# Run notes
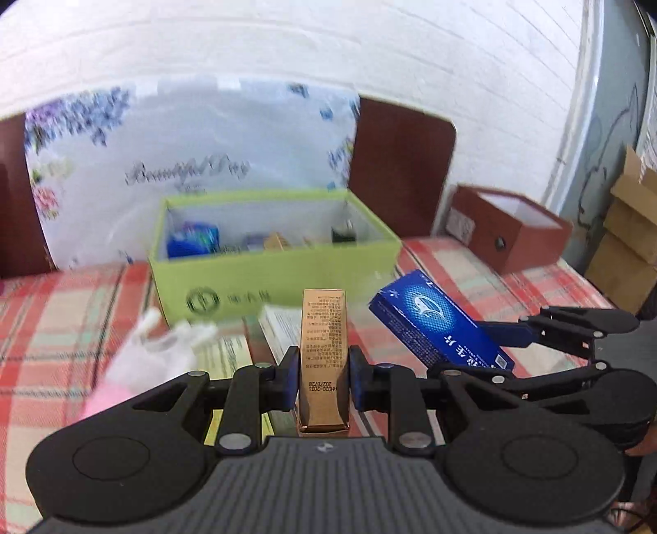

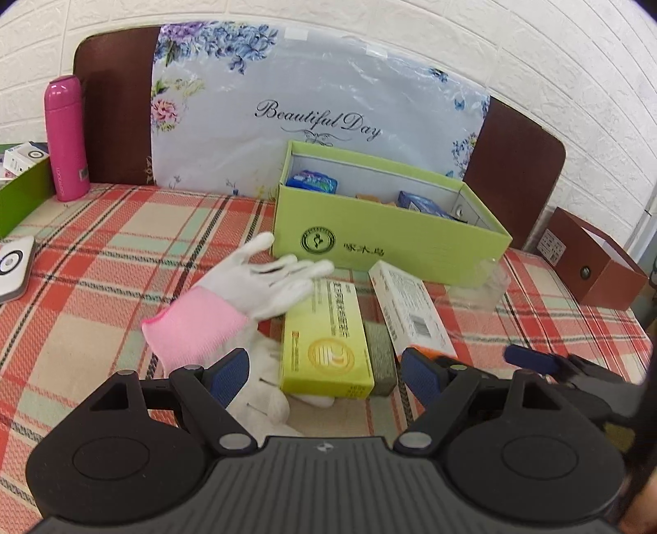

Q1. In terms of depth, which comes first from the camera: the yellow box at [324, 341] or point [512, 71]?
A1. The yellow box at [324, 341]

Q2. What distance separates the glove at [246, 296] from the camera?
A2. 0.258 metres

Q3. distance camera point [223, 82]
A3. 0.330 metres

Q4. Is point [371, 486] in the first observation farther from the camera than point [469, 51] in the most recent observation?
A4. Nope

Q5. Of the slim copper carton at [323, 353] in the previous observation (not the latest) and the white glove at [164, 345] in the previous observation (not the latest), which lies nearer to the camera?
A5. The slim copper carton

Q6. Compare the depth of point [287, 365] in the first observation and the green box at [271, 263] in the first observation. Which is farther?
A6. The green box at [271, 263] in the first observation

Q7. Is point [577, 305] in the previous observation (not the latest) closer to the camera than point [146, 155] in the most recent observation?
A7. Nope

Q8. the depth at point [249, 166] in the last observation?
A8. 0.417 metres

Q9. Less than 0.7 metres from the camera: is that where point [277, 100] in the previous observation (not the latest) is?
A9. Yep

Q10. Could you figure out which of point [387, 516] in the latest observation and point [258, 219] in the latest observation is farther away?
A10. Point [258, 219] in the latest observation

